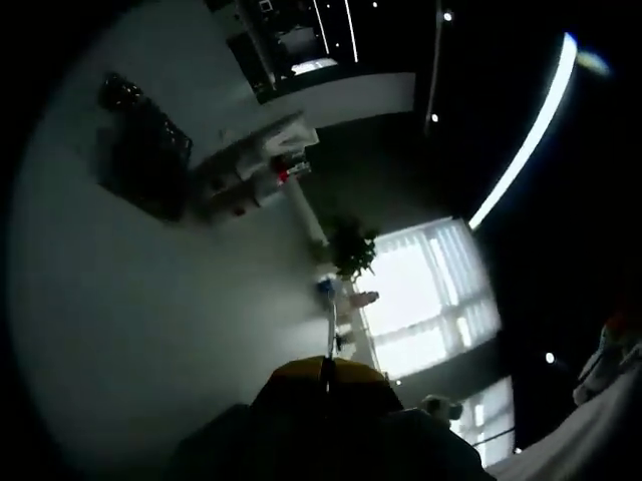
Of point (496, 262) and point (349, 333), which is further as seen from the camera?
point (496, 262)

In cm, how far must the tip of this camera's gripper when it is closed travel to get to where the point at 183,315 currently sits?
16.4

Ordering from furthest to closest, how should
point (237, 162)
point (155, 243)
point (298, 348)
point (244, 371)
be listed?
1. point (298, 348)
2. point (244, 371)
3. point (237, 162)
4. point (155, 243)

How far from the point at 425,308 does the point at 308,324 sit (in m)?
2.117

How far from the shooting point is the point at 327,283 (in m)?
0.977

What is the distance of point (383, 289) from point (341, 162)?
190.7cm

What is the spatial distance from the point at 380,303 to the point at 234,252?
227.6 cm

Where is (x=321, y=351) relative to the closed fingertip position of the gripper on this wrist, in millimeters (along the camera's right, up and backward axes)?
(-29, -259, -567)

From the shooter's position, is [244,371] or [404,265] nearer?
[244,371]

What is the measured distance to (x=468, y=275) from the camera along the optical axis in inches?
92.93

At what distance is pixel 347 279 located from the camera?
1.252 metres

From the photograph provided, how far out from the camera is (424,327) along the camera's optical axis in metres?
2.274

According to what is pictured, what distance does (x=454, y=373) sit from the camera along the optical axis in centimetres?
204.4

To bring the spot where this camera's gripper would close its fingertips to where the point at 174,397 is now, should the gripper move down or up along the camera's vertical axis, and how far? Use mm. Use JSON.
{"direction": "down", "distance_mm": 71}

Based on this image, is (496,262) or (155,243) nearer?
(155,243)

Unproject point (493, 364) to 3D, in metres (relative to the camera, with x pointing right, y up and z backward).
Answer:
(2.165, -1.366, -1.969)

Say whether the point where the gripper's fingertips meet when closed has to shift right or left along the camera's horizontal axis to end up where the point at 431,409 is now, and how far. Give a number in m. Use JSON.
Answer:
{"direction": "right", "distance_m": 0.183}

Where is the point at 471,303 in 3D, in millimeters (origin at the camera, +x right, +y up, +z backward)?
(1813, -530, -2260)

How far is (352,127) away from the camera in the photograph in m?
3.092

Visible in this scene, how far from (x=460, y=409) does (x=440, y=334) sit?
2325 mm

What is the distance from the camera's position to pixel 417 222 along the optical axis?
2582mm

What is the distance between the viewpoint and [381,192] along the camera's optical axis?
2.730 m

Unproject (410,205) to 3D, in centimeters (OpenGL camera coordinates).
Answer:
(107.5, 75.2, -264.7)

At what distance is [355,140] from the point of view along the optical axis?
9.875 feet

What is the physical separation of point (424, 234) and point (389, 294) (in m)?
0.915

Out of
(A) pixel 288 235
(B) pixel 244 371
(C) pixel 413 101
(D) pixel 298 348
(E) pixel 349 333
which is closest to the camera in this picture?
(B) pixel 244 371

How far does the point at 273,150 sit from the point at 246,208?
86mm
